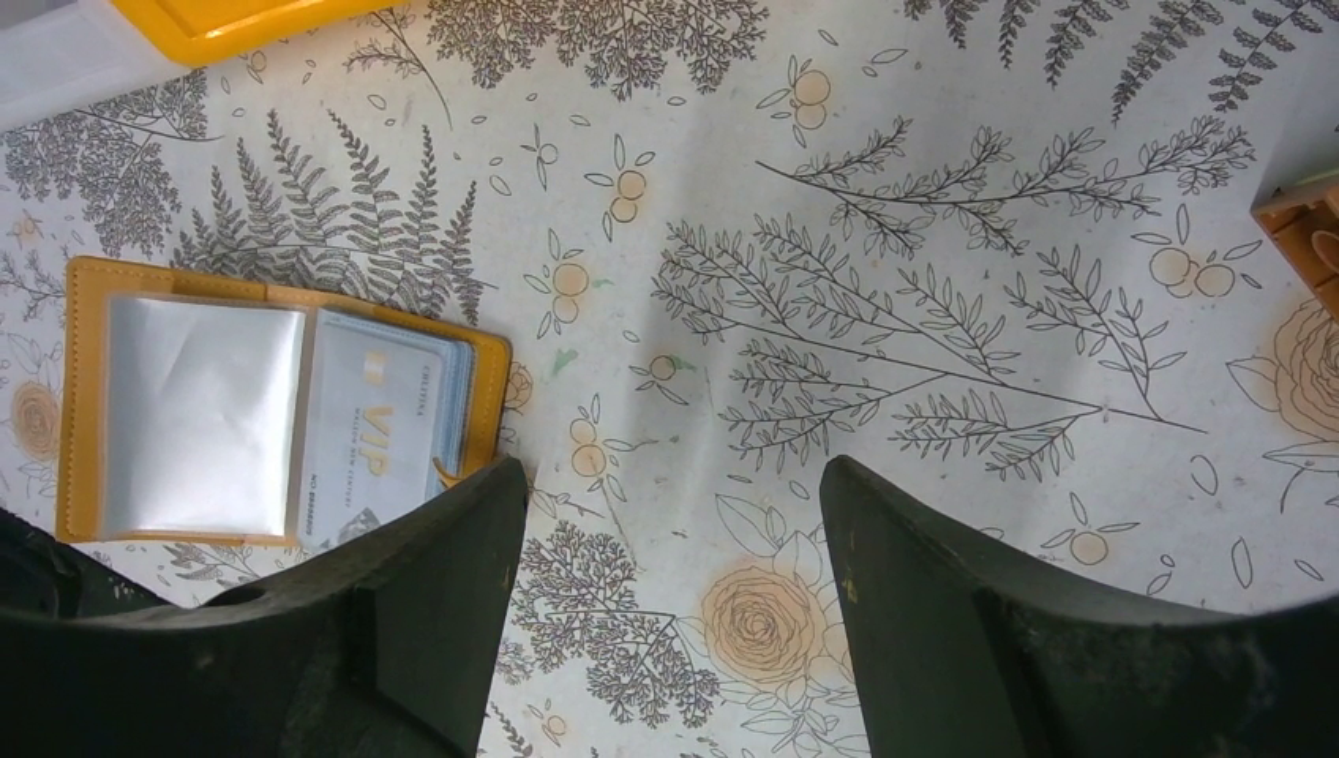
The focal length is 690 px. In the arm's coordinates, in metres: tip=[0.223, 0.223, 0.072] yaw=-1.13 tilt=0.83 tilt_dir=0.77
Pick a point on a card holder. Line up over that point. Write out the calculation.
Card holder: at (100, 277)
Spot straight below the gripper: (748, 423)
Error right in the picture: about -0.201 m
Error up in the picture: about 0.047 m
Picture right, in the arm's axes = (cos(yaw), sin(yaw)) = (cos(-1.13), sin(-1.13)) = (0.427, -0.904)
Picture up, in the arm's axes = (-sin(yaw), cos(yaw)) = (0.904, 0.427)
Move = error right * picture right + error up * picture up = -0.201 * (0.427, -0.904) + 0.047 * (0.904, 0.427) = (-0.043, 0.202) m
Goal = tip + move = (0.223, 0.223) + (-0.043, 0.202) = (0.180, 0.425) m
Length of the move = sqrt((-0.043)^2 + 0.202^2) = 0.207 m
Lined up already (within 0.02 m)? 0.207 >= 0.02, so no
